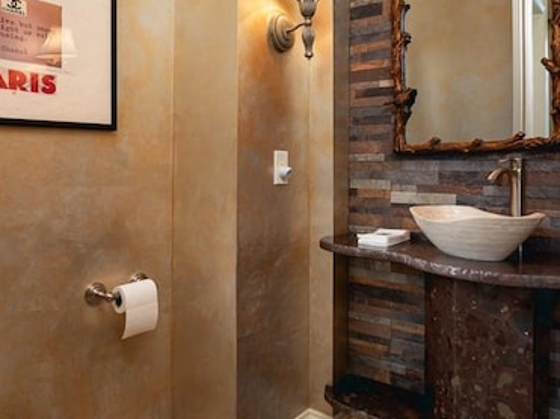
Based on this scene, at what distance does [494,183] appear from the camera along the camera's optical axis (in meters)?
1.68

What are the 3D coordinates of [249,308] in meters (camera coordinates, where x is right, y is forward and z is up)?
(-0.11, 1.75, -0.37)

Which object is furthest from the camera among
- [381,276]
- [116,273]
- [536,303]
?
[381,276]

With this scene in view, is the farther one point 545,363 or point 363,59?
point 363,59

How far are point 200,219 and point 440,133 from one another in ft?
3.28

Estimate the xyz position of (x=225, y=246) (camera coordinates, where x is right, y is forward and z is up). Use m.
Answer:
(-0.20, 1.70, -0.13)

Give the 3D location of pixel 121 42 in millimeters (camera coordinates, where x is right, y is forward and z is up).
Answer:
(-568, 1645, 601)

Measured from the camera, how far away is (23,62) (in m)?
1.40

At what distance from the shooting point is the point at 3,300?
142cm

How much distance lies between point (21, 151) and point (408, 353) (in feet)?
5.36

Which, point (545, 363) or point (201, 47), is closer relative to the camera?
point (545, 363)

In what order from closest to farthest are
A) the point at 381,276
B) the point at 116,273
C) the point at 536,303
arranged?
the point at 536,303
the point at 116,273
the point at 381,276

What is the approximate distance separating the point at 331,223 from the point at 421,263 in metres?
0.60

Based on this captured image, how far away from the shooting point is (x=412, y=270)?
1.93 meters

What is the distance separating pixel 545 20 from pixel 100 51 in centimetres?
156

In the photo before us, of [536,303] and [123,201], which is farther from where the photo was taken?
[123,201]

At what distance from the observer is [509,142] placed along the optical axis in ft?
5.33

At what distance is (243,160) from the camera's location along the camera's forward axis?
5.48 feet

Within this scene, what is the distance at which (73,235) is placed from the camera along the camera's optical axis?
1.57 metres

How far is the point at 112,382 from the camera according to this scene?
1.71 metres

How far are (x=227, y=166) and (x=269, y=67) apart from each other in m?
0.44

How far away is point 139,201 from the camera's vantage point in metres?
1.75

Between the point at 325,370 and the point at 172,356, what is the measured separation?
2.15ft
